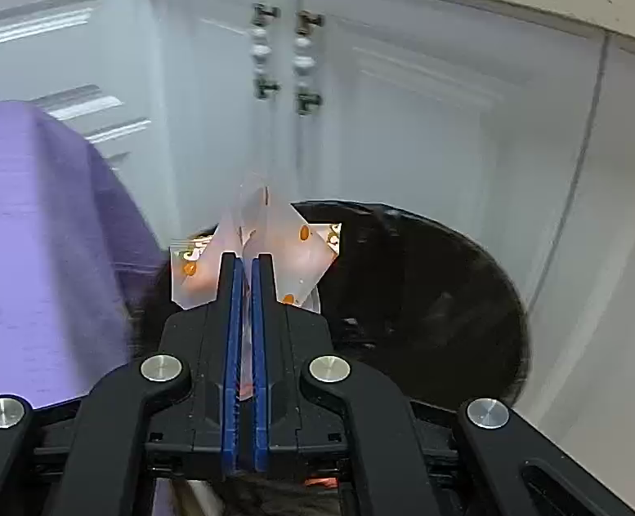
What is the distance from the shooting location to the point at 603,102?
315 millimetres

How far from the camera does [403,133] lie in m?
0.482

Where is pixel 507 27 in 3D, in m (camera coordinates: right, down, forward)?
(0.155, -0.170, 0.345)

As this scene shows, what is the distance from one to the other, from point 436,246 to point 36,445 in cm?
38.4

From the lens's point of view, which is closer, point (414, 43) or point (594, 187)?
point (594, 187)

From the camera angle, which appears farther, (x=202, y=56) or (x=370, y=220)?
(x=202, y=56)

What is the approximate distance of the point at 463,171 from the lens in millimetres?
447

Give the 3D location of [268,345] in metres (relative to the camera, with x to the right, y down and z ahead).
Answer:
(-0.009, 0.016, 0.093)

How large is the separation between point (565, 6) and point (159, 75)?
30.10 inches

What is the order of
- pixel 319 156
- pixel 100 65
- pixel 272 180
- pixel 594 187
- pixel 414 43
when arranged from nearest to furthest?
pixel 594 187 → pixel 414 43 → pixel 319 156 → pixel 272 180 → pixel 100 65

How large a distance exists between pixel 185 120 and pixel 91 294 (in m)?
0.576

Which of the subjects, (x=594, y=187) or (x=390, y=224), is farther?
(x=390, y=224)

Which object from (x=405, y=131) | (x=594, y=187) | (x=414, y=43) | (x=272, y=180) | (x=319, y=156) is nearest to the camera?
(x=594, y=187)

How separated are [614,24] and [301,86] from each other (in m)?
0.350

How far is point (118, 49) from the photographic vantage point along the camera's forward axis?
77.5 cm

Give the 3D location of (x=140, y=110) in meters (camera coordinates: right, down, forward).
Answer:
(-0.329, -0.270, 0.874)

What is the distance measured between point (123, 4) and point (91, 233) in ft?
1.543

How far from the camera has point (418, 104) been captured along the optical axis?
0.452m

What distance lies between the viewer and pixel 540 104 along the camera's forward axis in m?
0.357

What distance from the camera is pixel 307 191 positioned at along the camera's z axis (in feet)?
2.123

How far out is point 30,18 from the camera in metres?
0.641

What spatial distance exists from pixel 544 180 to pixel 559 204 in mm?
23

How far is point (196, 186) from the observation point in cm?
92.6
